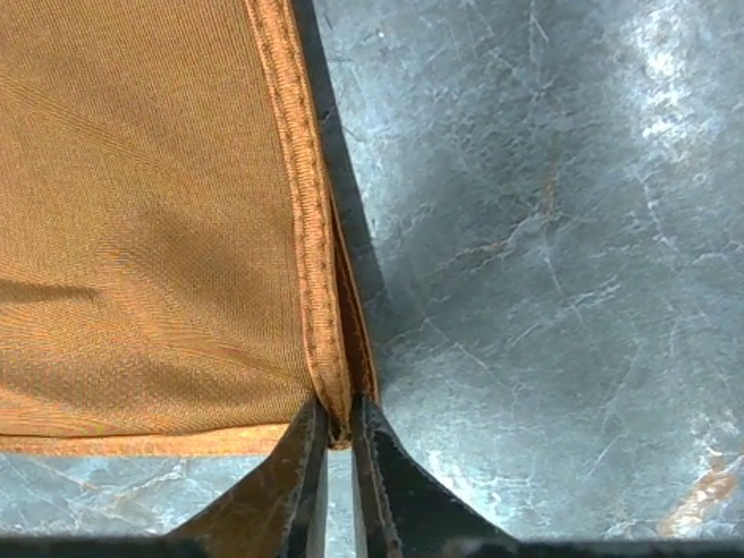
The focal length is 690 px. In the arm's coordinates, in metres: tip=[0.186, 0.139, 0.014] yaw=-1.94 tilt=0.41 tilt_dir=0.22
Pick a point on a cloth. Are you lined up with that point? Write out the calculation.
Cloth: at (13, 261)
Spot straight below the gripper: (344, 406)
Gap right in the image ≈ -0.078 m
Gap up in the image ≈ 0.027 m
Image right, in the arm's axes = (cos(yaw), sin(yaw)) = (cos(-1.94), sin(-1.94)) = (-0.361, -0.933)
Image up, in the arm's axes = (-sin(yaw), cos(yaw)) = (0.933, -0.361)
Move = gap right × image right + gap up × image up = -0.078 × (-0.361, -0.933) + 0.027 × (0.933, -0.361) = (0.053, 0.063) m
New position = tip + move = (0.186, 0.139) + (0.053, 0.063) = (0.239, 0.202) m
Length of the move = √(0.053² + 0.063²) = 0.082 m
Lined up (within 0.02 m)? 0.082 ≥ 0.02, so no
